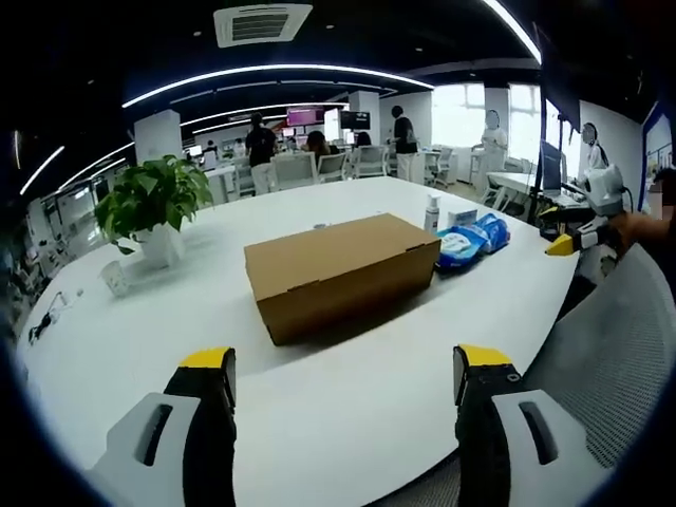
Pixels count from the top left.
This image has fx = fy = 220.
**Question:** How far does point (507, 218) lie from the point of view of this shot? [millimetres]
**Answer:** I'd estimate 690 millimetres.

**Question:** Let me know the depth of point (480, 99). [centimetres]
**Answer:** The depth is 359 centimetres.

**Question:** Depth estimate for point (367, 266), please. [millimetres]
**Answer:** Depth: 289 millimetres.

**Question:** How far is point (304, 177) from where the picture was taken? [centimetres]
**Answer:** Depth: 223 centimetres.

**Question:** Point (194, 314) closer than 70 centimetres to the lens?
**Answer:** yes

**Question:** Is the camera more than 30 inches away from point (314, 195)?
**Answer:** yes

